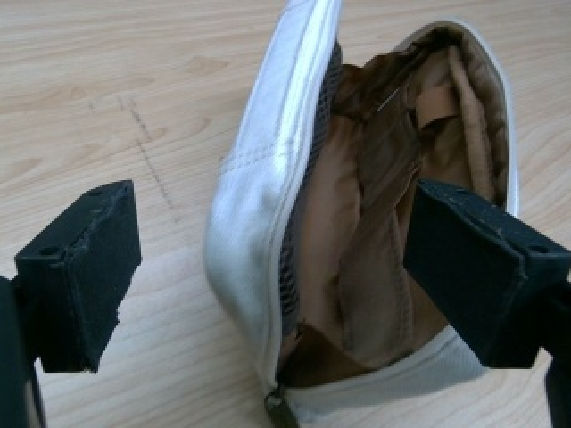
Input: What's the range from the camera to pixel (x=4, y=189)? [mm] Tell me briefly.
Output: Depth: 212 mm.
Input: How far does the camera sit from pixel (x=75, y=118)? [mm] Tell me briefly.
Output: 256 mm or so.
Input: how far is it pixel (x=31, y=65) to pixel (x=143, y=407)
[mm] Tell me briefly.
Output: Estimated: 266 mm.
Input: What depth would a depth sensor at the camera report for pixel (x=52, y=38)? [mm] Tell me briefly.
Output: Around 303 mm.
Input: How far is pixel (x=186, y=402) from where the picture was taken? [mm] Answer in a sentence.
Output: It's 170 mm away.
Input: Which one is less deep in the scene, pixel (x=31, y=65) or pixel (x=143, y=407)? Answer in a sentence.
Output: Pixel (x=143, y=407) is closer to the camera.
